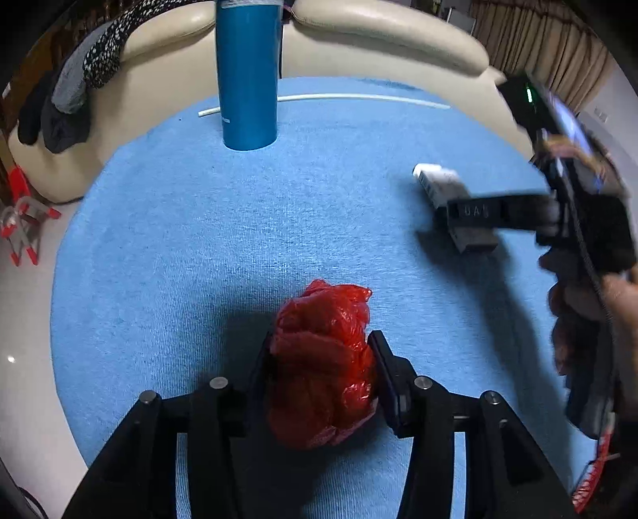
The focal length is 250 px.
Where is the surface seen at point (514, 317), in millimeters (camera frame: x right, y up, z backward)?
(176, -39, -165)

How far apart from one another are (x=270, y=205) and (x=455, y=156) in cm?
29.0

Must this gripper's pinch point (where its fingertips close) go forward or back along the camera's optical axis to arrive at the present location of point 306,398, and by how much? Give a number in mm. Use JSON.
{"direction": "back", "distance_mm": 47}

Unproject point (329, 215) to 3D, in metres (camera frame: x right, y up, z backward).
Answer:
(0.010, 0.048, -0.197)

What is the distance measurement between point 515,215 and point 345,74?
1.918ft

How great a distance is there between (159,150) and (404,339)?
0.339m

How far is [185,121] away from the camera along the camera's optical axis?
27.8 centimetres

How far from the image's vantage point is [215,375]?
0.125 m

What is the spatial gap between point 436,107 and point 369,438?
63.3cm

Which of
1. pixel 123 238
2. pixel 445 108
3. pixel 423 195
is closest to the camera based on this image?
pixel 123 238

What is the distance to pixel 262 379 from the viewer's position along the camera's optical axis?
0.285 feet

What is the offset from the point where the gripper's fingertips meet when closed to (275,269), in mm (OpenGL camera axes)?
(-29, 38, -35)

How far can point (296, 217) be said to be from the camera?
191 mm

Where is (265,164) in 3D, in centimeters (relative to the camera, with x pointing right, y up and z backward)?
(-5.3, 11.1, -22.6)

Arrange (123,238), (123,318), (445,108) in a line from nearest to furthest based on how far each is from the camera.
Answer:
(123,318) < (123,238) < (445,108)

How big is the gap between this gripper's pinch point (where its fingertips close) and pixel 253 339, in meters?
0.040

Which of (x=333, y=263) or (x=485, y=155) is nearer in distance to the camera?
(x=333, y=263)

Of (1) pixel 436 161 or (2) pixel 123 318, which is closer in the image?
(2) pixel 123 318

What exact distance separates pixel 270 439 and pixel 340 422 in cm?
5.5

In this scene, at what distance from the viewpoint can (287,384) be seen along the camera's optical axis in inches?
3.49

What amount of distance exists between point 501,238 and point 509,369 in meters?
0.146

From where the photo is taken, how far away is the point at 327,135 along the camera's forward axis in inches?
10.59

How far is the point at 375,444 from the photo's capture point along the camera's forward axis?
0.113 meters

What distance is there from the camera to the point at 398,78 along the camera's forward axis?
0.456 meters

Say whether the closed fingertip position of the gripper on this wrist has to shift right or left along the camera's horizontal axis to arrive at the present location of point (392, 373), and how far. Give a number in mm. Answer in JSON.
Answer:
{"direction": "right", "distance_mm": 27}

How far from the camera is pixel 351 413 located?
8.2 cm
